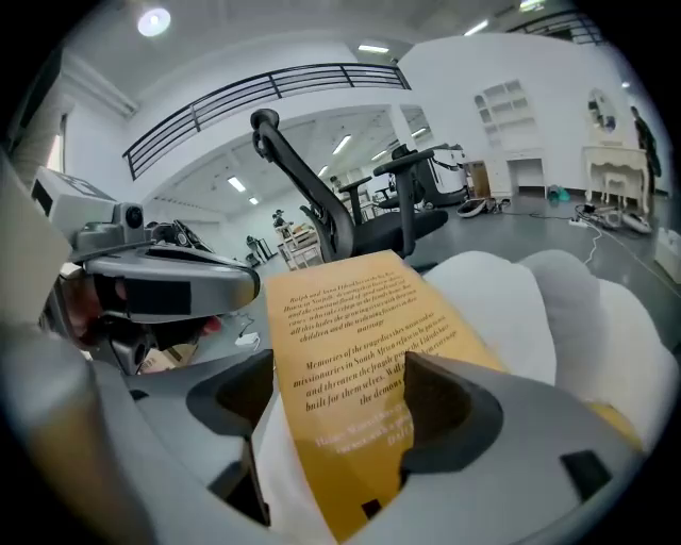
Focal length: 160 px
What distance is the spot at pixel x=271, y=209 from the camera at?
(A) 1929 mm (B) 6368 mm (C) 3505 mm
B
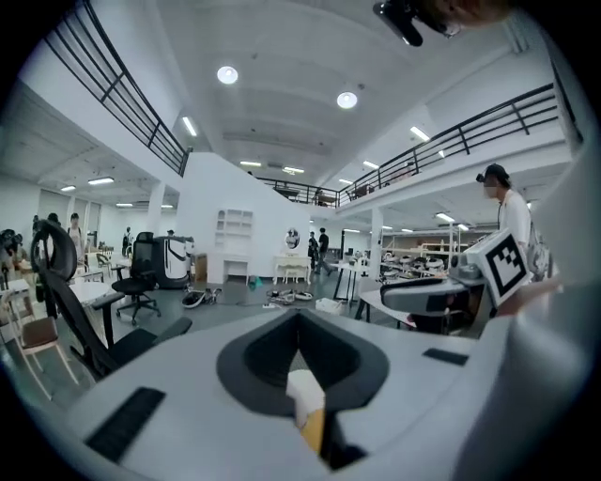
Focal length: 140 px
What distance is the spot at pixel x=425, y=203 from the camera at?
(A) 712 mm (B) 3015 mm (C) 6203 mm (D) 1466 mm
B
